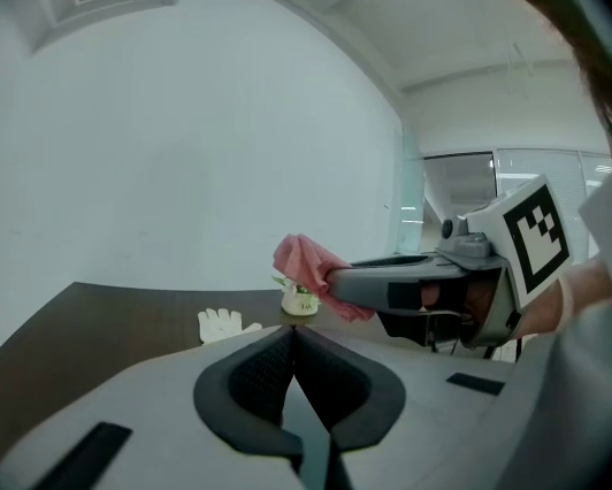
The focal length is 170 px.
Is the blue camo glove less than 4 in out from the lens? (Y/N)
I can't see the blue camo glove here.
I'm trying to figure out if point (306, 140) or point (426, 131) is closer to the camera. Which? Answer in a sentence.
Looking at point (306, 140) and point (426, 131), what sits nearer the lens is point (306, 140).
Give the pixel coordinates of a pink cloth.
(308, 261)
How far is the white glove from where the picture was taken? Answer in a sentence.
From the lens, the white glove is about 16.2 in away.
